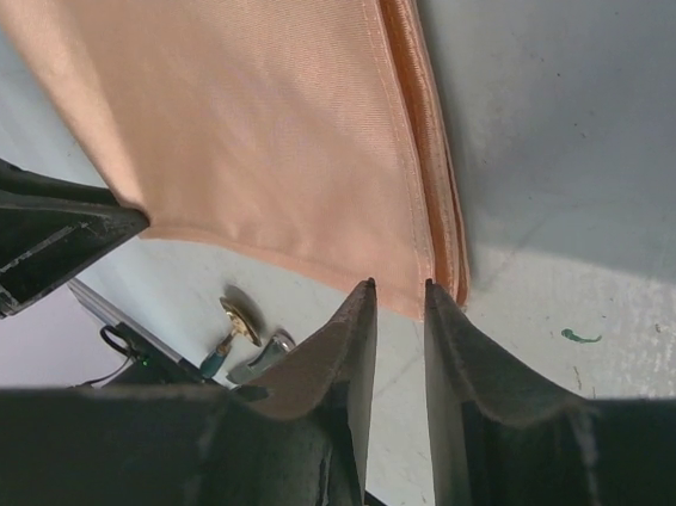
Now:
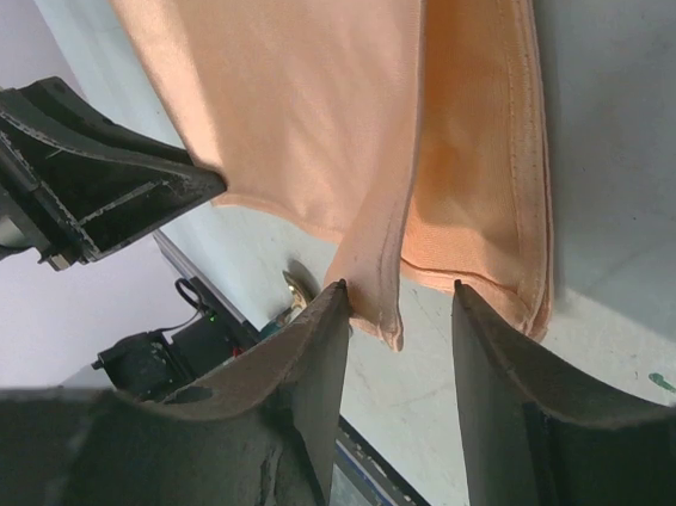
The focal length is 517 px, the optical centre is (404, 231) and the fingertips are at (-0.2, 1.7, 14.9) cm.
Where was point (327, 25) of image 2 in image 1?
[245, 58]
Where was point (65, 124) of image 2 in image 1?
out of view
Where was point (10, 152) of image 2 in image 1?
out of view
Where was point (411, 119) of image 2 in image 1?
[334, 134]
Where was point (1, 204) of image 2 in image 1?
out of view
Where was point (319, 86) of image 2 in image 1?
[241, 113]
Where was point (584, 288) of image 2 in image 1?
[499, 264]
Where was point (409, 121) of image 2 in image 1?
[332, 135]
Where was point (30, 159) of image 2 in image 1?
out of view
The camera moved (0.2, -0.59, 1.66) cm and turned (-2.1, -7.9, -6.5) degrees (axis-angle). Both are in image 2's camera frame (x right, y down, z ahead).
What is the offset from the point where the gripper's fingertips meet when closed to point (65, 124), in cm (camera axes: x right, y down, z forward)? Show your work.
Match in image 1: out of view, so can't triangulate
Depth ≈ 29.3 cm
Right of the camera ≈ -19.5 cm
Down from the camera ≈ -6.2 cm
From the fingertips = (right, down, depth) - fingertips = (-19.5, -6.2, 29.3) - (-0.2, 1.7, 14.9) = (-19.3, -7.9, 14.4) cm
Between the fingers? no
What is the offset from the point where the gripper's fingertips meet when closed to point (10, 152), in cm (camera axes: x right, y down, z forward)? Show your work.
Match in image 1: out of view, so can't triangulate
Depth ≈ 26.4 cm
Right of the camera ≈ -20.4 cm
Down from the camera ≈ -4.1 cm
From the fingertips = (right, down, depth) - fingertips = (-20.4, -4.1, 26.4) - (-0.2, 1.7, 14.9) = (-20.2, -5.8, 11.5) cm
Between the fingers? no
